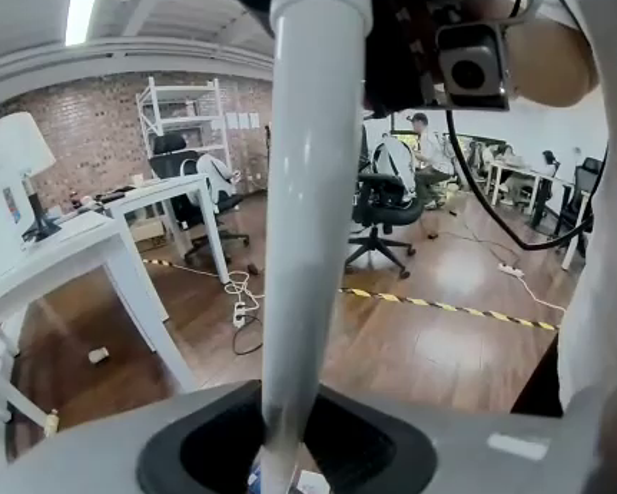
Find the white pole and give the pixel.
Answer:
(308, 182)

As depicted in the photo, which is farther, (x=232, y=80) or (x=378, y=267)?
(x=232, y=80)

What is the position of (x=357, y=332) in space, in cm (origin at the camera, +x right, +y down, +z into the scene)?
(26.0, 43.8, 106.8)

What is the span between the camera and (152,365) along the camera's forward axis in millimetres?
828

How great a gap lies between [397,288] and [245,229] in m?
1.82

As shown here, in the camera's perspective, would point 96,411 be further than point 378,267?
No

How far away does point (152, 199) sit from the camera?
97.2cm

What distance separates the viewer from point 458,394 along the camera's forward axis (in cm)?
71.0

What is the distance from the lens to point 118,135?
2.19 m

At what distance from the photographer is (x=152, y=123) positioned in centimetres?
233.2

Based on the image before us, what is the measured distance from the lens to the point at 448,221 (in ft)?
8.55

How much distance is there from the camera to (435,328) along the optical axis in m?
1.06

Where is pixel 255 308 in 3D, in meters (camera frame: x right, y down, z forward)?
(-0.315, 0.370, 1.241)

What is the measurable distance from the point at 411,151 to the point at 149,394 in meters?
2.07

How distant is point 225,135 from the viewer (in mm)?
3058

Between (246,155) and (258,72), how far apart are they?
1876 millimetres

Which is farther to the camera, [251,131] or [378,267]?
[251,131]

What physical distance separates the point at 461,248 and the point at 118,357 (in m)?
2.82
